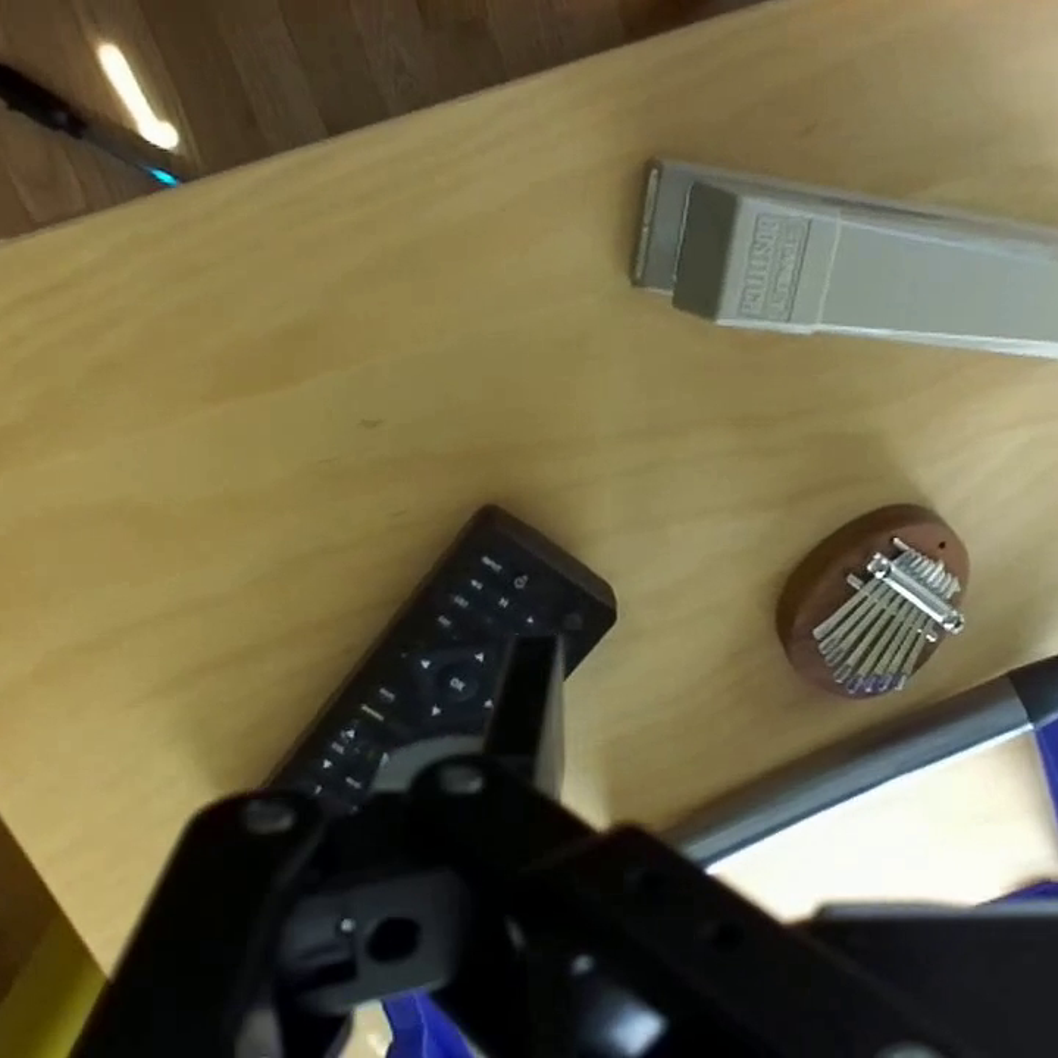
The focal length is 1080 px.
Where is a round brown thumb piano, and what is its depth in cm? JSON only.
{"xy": [876, 601], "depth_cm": 35.0}
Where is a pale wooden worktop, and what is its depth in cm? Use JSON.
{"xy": [293, 366], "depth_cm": 32.5}
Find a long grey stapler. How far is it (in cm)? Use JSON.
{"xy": [913, 265], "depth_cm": 28.0}
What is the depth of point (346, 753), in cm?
34.6
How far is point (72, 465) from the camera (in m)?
0.331
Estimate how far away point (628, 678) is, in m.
0.377
